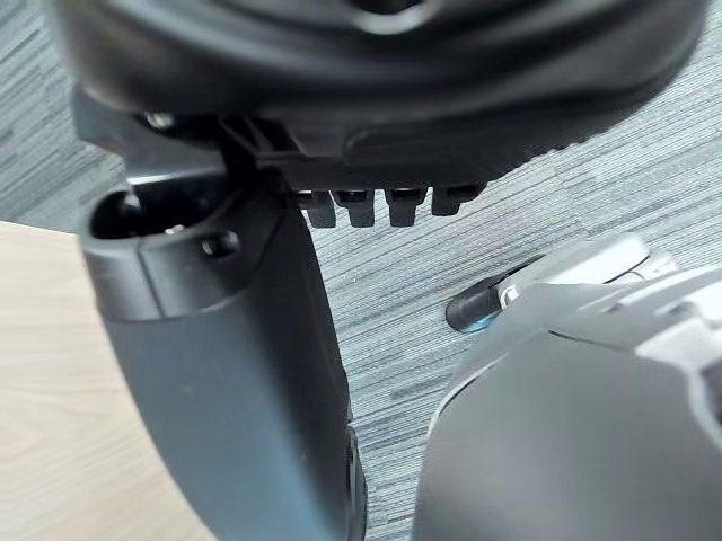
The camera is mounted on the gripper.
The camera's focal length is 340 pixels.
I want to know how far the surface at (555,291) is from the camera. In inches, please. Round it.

approximately 7 inches

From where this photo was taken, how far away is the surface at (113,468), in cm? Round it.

approximately 32 centimetres

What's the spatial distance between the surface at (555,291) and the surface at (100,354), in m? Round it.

approximately 0.42 metres

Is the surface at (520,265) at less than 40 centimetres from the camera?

no

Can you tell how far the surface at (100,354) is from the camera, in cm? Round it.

approximately 35 centimetres

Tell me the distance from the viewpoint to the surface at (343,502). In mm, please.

approximately 76 millimetres

